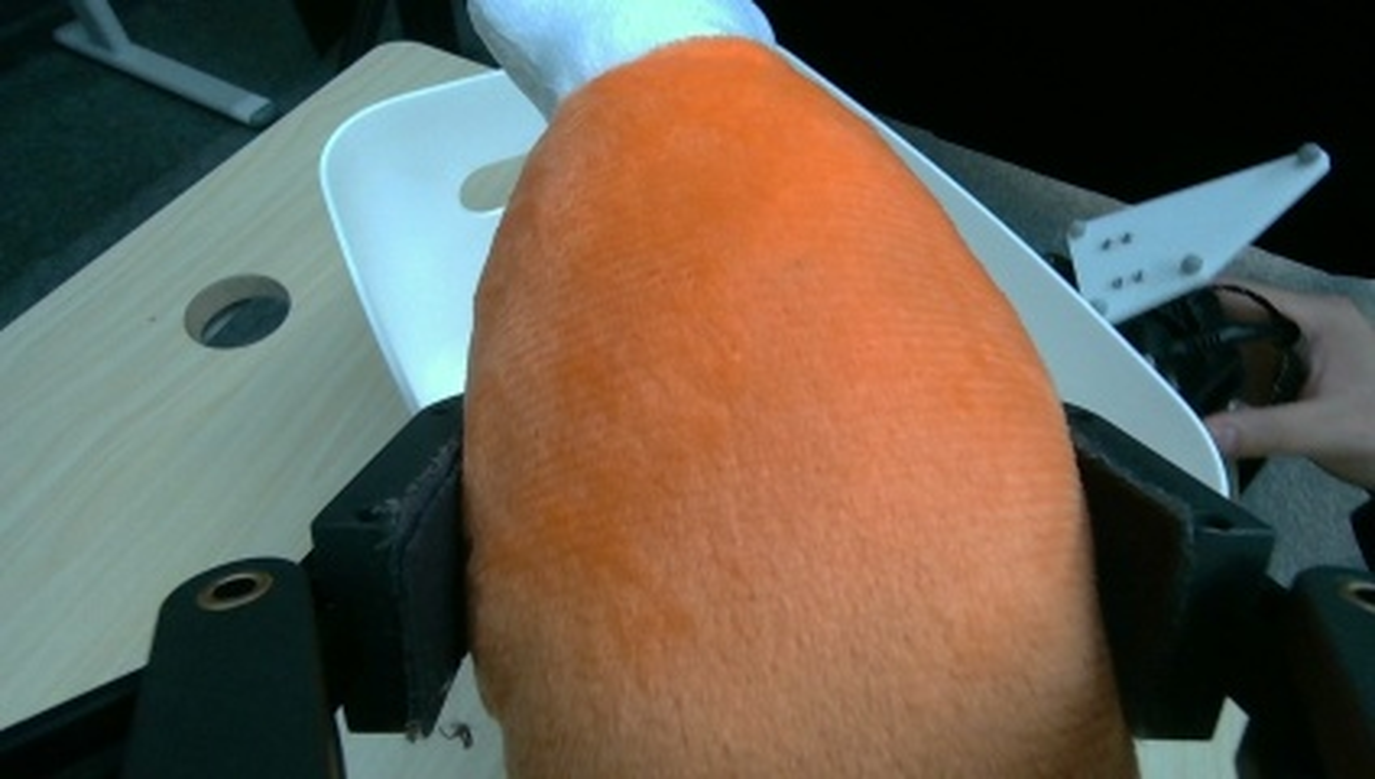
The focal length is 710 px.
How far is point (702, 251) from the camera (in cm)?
6.8
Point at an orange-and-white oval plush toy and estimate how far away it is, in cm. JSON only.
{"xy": [779, 572], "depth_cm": 5.9}
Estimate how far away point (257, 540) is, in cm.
29.5
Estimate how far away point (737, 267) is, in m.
0.07
